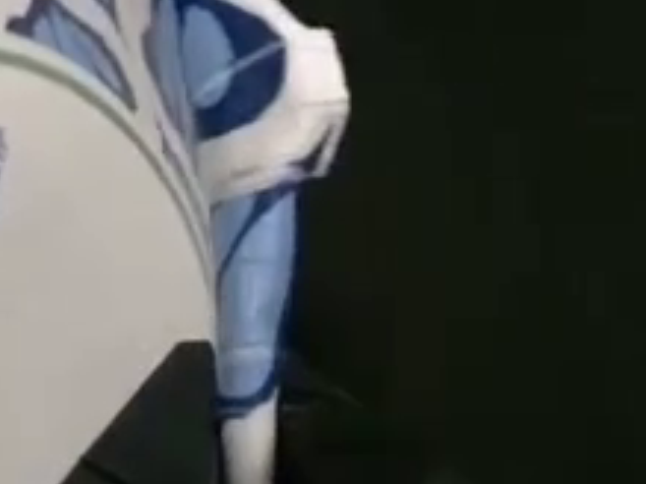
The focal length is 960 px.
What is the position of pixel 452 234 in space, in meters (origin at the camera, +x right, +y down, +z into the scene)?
(0.020, -0.001, 0.163)

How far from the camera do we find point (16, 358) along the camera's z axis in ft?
0.498

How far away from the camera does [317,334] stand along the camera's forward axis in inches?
6.24

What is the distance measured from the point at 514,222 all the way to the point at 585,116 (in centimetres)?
2.2

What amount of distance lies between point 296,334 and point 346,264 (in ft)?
0.048

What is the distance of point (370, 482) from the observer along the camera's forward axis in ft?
0.240

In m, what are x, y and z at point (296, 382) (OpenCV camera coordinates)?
(-0.003, 0.013, 0.093)

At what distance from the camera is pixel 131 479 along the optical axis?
0.072 m

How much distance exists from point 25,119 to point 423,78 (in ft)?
0.226

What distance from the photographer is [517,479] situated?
0.152 m

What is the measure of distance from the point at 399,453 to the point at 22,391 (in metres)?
0.090

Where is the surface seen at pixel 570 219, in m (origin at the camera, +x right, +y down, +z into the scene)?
(0.039, -0.004, 0.164)

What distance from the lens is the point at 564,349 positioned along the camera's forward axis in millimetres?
158

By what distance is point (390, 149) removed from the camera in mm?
168

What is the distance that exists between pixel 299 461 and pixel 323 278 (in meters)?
0.084

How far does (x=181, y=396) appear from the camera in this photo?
0.089 metres

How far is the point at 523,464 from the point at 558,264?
0.032m

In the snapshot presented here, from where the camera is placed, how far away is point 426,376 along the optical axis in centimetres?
15.7
